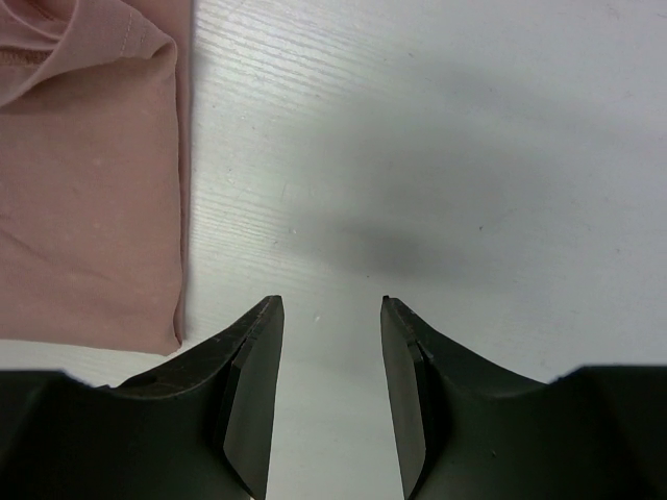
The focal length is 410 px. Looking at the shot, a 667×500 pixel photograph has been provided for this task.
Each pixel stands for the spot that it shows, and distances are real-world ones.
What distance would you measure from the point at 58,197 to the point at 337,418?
19.4cm

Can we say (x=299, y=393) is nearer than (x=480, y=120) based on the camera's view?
No

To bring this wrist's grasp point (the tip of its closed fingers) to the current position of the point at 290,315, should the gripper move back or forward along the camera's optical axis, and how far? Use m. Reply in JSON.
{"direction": "forward", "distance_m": 0.075}

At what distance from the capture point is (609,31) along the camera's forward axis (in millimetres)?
181

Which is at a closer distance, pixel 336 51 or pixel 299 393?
pixel 336 51

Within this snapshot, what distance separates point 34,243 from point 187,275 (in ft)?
0.255

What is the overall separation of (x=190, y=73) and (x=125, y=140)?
1.72 inches

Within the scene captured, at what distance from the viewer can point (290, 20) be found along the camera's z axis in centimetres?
17.8

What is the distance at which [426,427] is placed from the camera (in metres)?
0.077

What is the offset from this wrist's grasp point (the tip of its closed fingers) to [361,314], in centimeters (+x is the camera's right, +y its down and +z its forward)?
(1.7, 1.5, 7.5)

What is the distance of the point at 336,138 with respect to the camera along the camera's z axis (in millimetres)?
195

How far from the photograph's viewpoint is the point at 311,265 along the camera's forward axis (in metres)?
0.215

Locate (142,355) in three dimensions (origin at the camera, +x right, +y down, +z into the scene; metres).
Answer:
(-0.106, 0.061, 0.231)

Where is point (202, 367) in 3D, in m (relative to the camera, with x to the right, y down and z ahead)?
(-0.025, 0.024, 0.082)

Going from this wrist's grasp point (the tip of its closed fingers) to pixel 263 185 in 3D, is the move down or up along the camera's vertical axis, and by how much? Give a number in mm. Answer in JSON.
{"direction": "up", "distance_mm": 51}

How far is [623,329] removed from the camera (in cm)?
22.9

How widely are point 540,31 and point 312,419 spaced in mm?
235

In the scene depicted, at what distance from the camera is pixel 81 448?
4.1 centimetres

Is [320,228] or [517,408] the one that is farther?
[320,228]

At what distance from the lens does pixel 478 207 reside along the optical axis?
20.6cm

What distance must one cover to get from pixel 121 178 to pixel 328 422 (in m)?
0.179

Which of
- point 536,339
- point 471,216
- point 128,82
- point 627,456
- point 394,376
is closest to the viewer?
point 627,456

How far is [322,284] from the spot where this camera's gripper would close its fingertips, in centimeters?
7.0

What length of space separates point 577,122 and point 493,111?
4.2 cm

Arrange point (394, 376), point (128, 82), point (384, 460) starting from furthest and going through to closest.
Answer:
point (384, 460) → point (128, 82) → point (394, 376)

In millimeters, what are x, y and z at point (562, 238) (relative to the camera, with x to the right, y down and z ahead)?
(121, -5, 212)

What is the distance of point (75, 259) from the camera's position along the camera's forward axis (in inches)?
8.31
